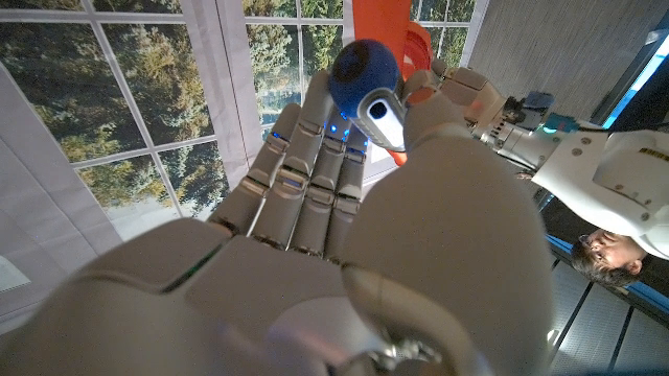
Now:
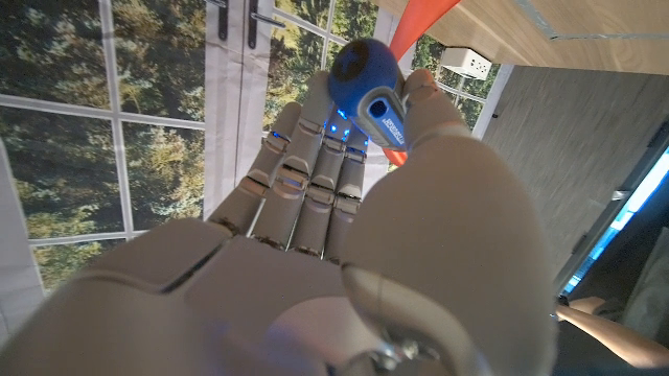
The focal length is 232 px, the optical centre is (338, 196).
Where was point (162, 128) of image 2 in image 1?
[143, 27]
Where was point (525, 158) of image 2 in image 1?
[545, 18]
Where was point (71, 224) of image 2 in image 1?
[99, 144]
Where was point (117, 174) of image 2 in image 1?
[119, 88]
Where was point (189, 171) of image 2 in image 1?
[185, 76]
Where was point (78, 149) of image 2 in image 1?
[73, 63]
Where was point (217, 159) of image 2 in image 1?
[208, 57]
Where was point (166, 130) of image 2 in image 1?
[147, 28]
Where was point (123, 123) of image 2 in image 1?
[103, 26]
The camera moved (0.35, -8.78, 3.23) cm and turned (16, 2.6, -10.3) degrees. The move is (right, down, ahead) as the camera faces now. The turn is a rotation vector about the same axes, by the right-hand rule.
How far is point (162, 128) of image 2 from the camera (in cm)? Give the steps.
Same point in image 1: (143, 27)
Lens distortion: small, but non-square pixels can throw off triangulation
Depth ~ 38.6 cm
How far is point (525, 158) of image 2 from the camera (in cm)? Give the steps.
Same point in image 1: (545, 18)
Lens distortion: small, but non-square pixels can throw off triangulation
Depth ~ 163.4 cm
